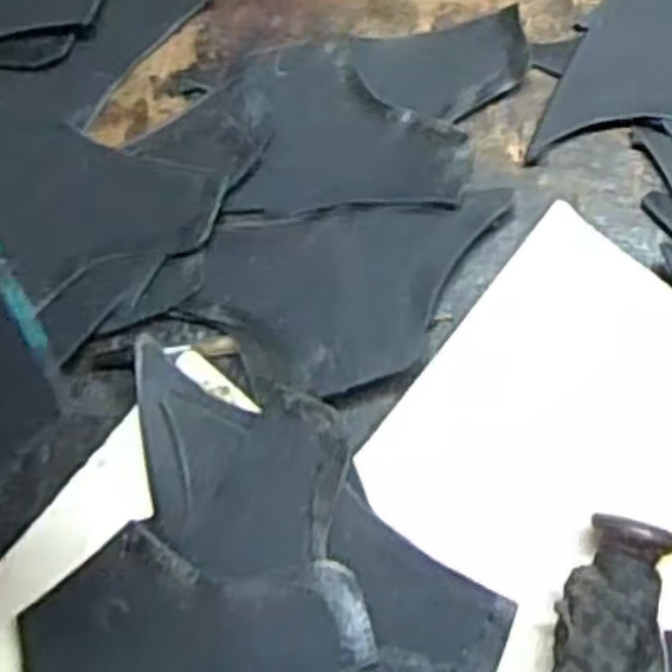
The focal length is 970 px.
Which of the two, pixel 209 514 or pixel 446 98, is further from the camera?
pixel 446 98

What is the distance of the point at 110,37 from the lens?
45.2 cm

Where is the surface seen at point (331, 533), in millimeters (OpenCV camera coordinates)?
(0, 67, 369)

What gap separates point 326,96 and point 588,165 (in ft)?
0.388

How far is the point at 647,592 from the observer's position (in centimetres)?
32.6

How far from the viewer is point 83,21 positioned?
448mm

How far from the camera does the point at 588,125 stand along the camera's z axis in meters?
0.399

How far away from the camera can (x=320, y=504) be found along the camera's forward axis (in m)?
0.371

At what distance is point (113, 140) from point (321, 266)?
116 millimetres

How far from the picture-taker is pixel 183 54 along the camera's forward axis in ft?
1.470

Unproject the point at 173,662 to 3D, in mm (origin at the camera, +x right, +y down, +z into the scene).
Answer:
(-52, 106, 368)

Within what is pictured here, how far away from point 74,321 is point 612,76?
24.6 cm

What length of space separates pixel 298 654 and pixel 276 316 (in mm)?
122

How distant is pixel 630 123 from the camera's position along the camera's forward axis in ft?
1.310

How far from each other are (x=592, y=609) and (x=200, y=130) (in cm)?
25.1

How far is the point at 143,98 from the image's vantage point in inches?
17.65

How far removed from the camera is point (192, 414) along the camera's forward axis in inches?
15.10

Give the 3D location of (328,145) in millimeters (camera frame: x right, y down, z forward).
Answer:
(-4, -82, 416)

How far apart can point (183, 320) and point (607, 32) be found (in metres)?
0.219
